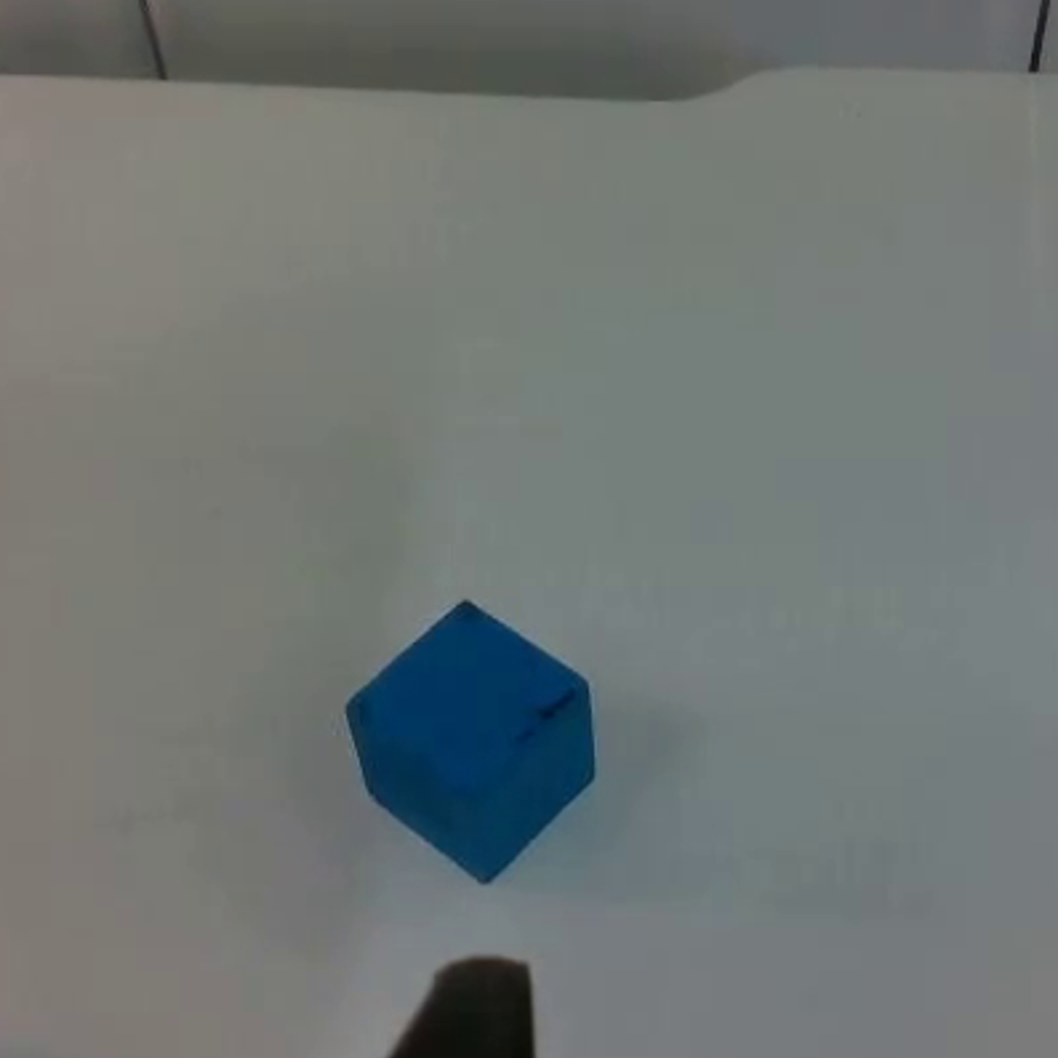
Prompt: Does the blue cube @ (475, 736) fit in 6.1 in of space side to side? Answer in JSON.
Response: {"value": true}

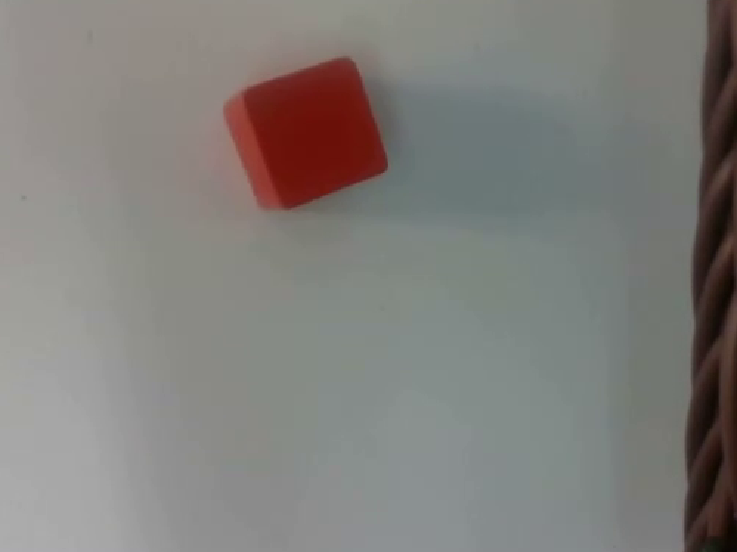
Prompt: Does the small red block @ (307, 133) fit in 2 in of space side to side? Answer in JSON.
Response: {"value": true}

